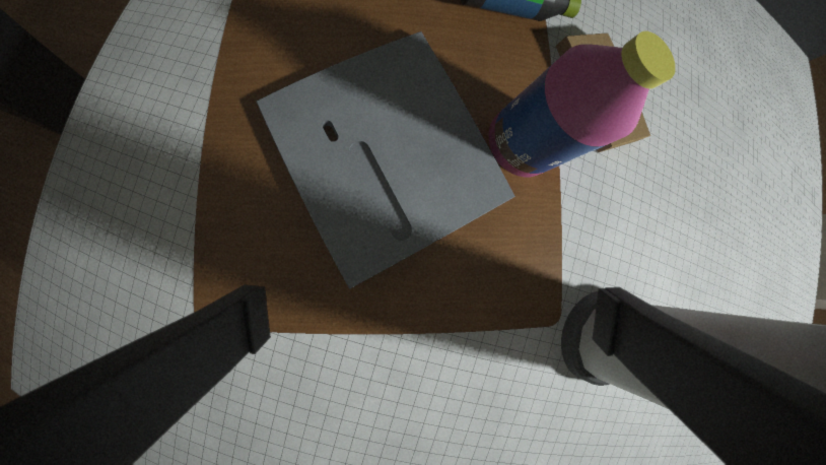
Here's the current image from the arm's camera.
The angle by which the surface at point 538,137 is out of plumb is 0 degrees.
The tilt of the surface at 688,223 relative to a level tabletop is 0 degrees.
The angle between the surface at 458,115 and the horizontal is 0 degrees.
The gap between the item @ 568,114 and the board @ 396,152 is 0.6 cm.
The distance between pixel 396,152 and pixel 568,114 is 13.9 cm.
